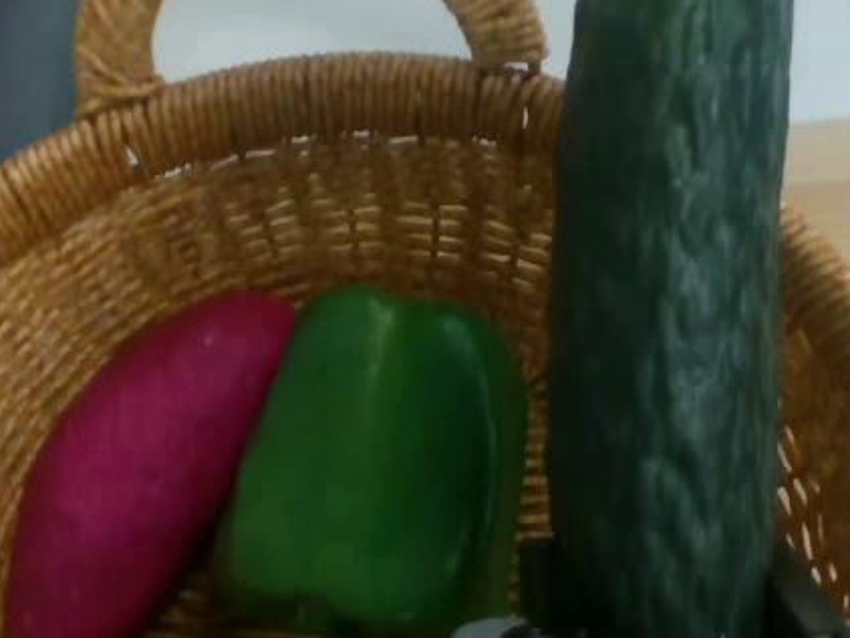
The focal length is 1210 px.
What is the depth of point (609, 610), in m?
0.150
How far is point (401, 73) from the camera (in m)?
0.277
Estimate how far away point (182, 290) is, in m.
0.321
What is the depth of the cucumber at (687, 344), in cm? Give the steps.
Physical size ≈ 3.0 cm
Endpoints: (554, 340), (780, 347)
Size in the image = √((780 − 554)² + (347 − 340)²) = 226 px
Distance = focal length × physical size ÷ size in the image = 1210 × 3.0 ÷ 226 = 16.1 cm
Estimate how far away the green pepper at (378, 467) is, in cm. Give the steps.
Physical size ≈ 5.8 cm
Endpoints: (251, 444), (518, 494)
Size in the image = √((518 − 251)² + (494 − 444)²) = 272 px
Distance = focal length × physical size ÷ size in the image = 1210 × 5.8 ÷ 272 = 25.8 cm
